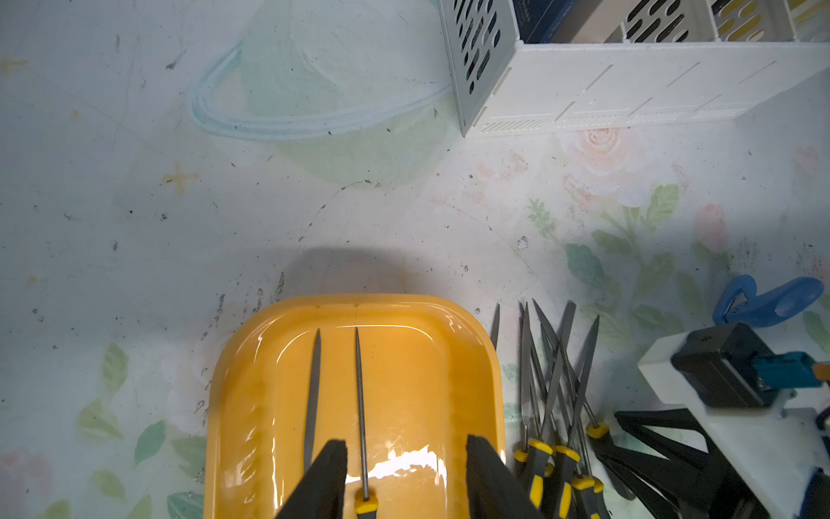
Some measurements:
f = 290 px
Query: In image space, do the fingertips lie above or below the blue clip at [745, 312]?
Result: below
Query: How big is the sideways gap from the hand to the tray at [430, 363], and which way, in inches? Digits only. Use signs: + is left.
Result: -0.8
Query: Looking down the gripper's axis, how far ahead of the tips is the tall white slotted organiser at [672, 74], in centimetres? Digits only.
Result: 21.4
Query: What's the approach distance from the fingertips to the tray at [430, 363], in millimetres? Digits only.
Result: 121
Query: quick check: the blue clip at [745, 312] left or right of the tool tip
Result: right
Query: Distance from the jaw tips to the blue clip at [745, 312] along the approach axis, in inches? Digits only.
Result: 6.7
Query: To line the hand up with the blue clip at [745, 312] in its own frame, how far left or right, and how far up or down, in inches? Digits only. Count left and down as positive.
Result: -12.7, 2.5
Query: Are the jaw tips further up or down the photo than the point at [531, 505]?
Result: up
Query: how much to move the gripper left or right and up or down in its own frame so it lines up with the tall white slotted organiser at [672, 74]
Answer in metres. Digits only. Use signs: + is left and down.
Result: -0.213, -0.119
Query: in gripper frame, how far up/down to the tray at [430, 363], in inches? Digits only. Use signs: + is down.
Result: 3.1
